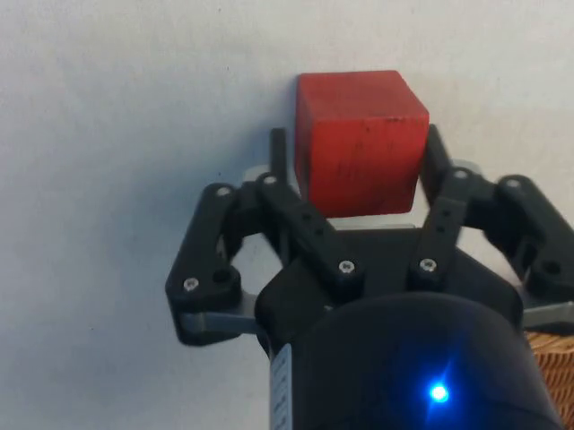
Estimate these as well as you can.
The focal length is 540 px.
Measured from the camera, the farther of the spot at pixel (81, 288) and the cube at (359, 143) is the spot at pixel (81, 288).
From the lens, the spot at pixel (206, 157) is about 27.7 cm away.
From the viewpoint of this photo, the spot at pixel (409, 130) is 21.3 cm away.
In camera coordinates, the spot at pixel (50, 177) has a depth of 27.5 cm.
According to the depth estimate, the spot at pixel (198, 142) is 27.1 cm from the camera.
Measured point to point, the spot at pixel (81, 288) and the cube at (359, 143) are 19.2 cm apart.
